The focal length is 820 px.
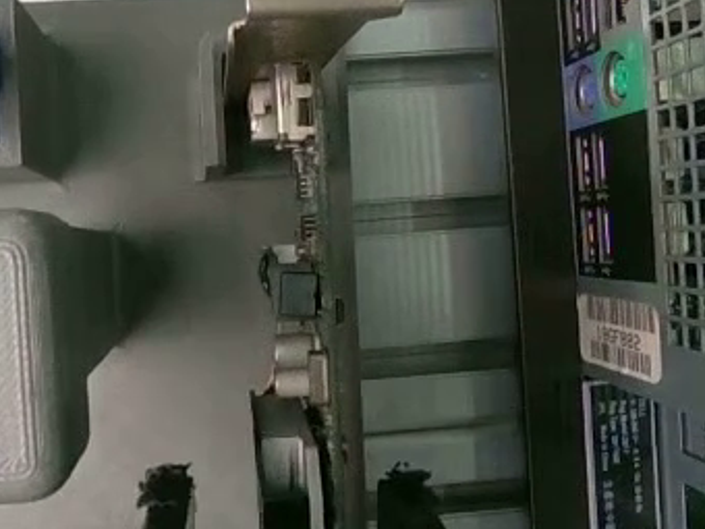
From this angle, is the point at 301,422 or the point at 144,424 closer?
the point at 301,422

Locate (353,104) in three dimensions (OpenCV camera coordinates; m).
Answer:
(0.000, -0.044, 0.225)

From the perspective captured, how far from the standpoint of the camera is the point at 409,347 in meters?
0.230

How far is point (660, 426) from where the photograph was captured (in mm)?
225

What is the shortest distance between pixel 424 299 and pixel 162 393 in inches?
2.99

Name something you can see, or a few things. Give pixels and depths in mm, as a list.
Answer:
- thin dark card (312, 372): 148 mm

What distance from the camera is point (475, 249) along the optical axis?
23.1 cm

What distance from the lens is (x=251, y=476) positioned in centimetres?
22.1

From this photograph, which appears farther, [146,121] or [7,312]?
[146,121]

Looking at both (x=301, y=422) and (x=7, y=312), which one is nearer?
(x=7, y=312)

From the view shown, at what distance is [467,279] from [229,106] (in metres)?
0.087

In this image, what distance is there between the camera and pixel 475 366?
0.232m

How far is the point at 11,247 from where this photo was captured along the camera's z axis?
2.90 inches

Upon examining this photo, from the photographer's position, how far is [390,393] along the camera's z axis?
23.0 cm

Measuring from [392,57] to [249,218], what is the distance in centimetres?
5.9

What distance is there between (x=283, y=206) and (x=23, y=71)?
0.251 ft

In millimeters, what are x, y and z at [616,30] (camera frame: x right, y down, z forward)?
(58, -53, 191)

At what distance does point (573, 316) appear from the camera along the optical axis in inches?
8.71
